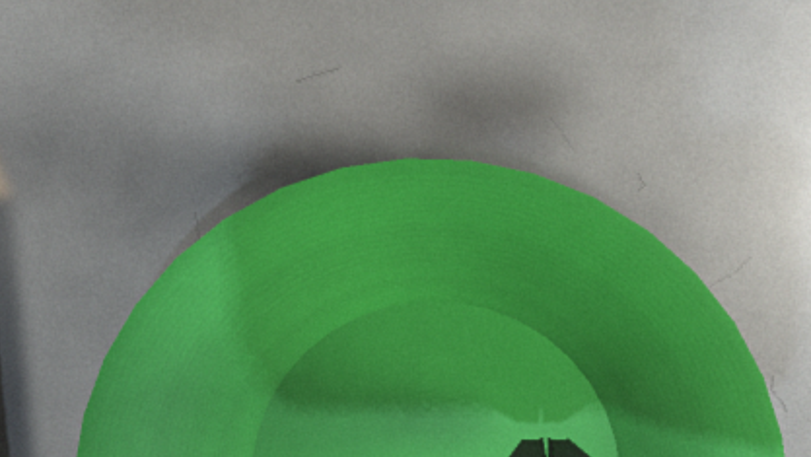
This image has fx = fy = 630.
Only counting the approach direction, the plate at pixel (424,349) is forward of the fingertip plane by 1 cm.
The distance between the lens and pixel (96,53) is 14 cm.
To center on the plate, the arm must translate left.
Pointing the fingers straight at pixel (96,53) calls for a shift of 10 cm to the left and 8 cm up.
